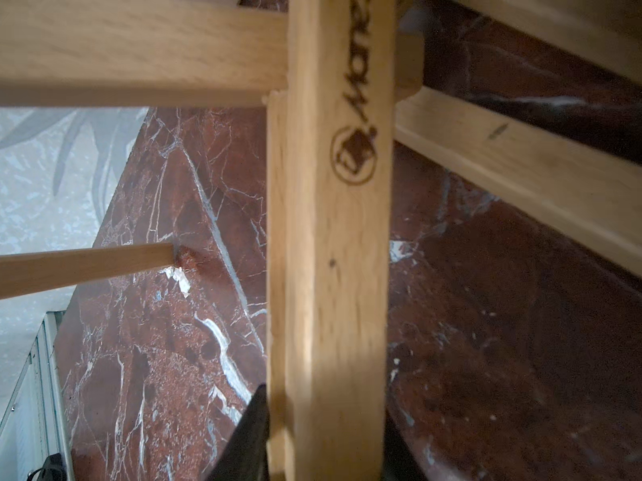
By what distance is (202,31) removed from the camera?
0.062m

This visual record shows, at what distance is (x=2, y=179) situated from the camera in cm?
32.5

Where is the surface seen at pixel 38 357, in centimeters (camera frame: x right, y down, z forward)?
(-43.1, 16.7, 39.9)

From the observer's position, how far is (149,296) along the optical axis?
0.250m

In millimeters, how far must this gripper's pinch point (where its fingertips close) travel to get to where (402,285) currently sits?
59

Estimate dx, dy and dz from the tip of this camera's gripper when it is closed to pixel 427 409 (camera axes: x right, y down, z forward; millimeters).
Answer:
(45, 13, 16)

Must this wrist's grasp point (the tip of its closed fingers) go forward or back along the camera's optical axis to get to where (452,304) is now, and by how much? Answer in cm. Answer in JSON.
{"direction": "forward", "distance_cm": 1.9}

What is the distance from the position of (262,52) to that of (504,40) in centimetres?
11.8

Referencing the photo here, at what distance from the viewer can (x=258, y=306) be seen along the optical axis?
173 mm

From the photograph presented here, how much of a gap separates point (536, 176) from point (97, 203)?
51.6 cm

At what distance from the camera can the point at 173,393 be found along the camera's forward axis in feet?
0.669

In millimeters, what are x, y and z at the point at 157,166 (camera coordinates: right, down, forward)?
(-181, -76, 294)

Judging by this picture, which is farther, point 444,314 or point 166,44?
point 444,314

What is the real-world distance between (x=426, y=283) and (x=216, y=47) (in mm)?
109

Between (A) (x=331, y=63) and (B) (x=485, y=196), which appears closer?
(A) (x=331, y=63)

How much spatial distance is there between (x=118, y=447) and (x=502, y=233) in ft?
1.078

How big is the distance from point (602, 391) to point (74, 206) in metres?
0.545

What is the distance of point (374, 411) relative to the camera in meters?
0.057

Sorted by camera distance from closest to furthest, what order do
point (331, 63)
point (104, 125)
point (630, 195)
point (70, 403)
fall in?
1. point (331, 63)
2. point (630, 195)
3. point (70, 403)
4. point (104, 125)

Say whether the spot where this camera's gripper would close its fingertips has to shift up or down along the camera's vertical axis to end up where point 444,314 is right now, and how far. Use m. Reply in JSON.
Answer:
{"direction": "up", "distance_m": 0.022}

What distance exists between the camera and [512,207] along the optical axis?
0.109 meters

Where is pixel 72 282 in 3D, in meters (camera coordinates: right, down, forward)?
(-0.152, 0.024, 0.160)

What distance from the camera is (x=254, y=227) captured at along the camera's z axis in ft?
0.619

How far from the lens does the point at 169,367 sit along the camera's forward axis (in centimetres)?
21.3

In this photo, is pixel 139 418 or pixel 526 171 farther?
pixel 139 418

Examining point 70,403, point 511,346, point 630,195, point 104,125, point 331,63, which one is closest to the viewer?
point 331,63
